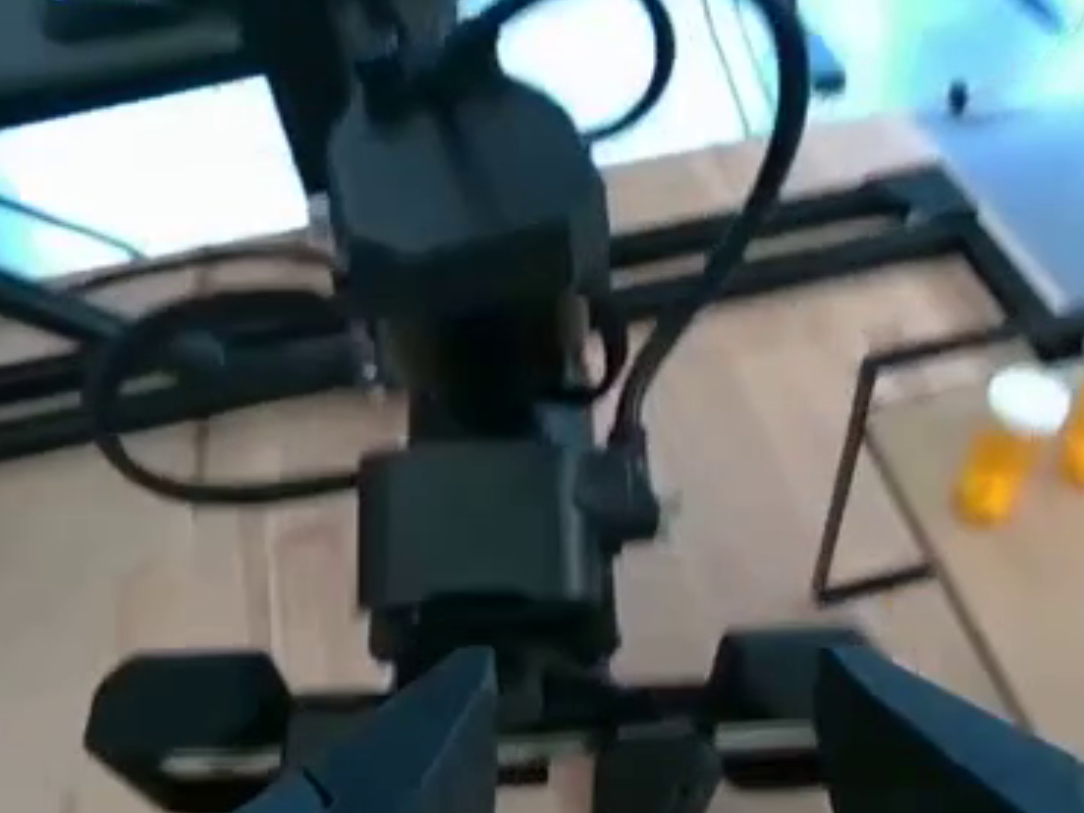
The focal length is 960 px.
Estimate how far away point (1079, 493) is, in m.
0.370
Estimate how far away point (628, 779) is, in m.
0.220
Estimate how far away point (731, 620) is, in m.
0.513
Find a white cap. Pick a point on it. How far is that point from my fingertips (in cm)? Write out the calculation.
Where the fingertips would meet: at (674, 681), depth ≈ 10.9 cm
White cap: at (1029, 399), depth ≈ 32.1 cm
Forward = object depth - fingertip depth = 32.1 - 10.9 = 21.2 cm
Right of the fingertips ≈ 14.1 cm
Down from the fingertips ≈ -5.9 cm
Distance = √(forward² + right² + down²) = √(21.2² + 14.1² + (-5.9)²) = 26.1 cm
